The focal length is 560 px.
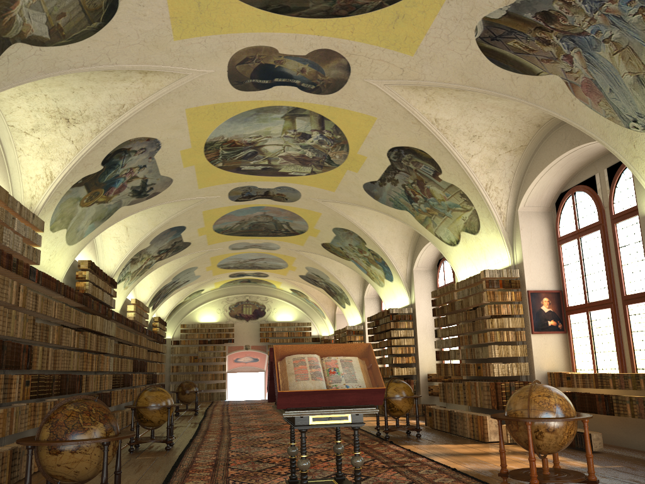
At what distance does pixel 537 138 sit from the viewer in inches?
484

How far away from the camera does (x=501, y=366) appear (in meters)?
12.5

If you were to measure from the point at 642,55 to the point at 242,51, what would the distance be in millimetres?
6529

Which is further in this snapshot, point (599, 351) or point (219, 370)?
point (219, 370)

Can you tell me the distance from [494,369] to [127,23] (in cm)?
993

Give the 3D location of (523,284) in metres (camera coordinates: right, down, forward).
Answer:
(4.70, 0.73, 13.05)

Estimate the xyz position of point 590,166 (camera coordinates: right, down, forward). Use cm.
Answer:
(580, -187, 1208)

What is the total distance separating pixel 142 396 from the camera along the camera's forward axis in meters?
12.7

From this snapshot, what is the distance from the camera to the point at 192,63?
10308 millimetres

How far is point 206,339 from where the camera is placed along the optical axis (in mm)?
36484

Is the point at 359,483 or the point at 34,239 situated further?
the point at 34,239

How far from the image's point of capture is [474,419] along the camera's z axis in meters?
12.6

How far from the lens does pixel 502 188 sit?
43.4ft

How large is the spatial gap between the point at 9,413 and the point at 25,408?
2.46ft

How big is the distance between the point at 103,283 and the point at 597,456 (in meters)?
13.8

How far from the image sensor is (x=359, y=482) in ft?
21.3

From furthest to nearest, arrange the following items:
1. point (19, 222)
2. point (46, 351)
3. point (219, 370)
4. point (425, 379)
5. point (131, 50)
1. point (219, 370)
2. point (425, 379)
3. point (46, 351)
4. point (19, 222)
5. point (131, 50)

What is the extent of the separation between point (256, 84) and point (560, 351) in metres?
8.99

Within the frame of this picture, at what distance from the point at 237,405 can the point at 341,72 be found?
21.5 meters

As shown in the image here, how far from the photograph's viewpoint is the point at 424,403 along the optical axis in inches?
785

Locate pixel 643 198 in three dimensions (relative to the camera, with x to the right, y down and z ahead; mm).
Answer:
(5337, -903, 9288)

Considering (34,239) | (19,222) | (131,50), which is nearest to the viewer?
(131,50)
